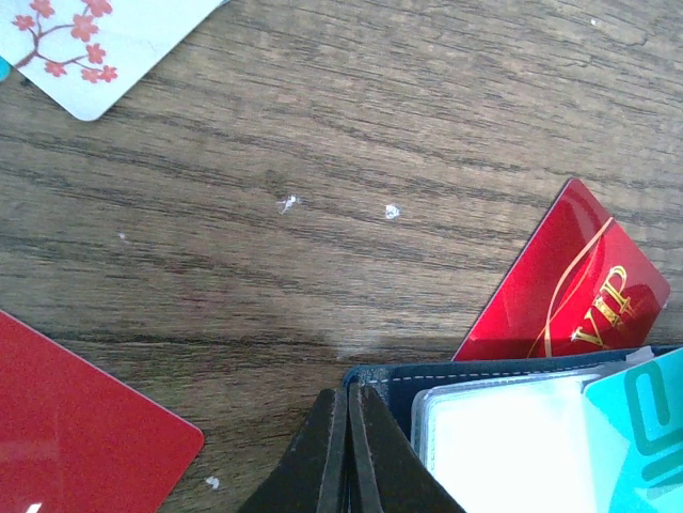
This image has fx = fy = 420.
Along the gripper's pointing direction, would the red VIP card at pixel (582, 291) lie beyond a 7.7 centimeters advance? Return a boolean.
false
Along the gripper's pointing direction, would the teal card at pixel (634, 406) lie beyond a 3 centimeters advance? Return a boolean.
false
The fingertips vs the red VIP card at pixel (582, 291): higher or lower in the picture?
lower
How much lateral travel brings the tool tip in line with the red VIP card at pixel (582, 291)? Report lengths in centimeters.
right 6.9
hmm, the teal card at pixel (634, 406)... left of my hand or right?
right
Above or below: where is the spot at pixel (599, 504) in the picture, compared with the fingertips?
below
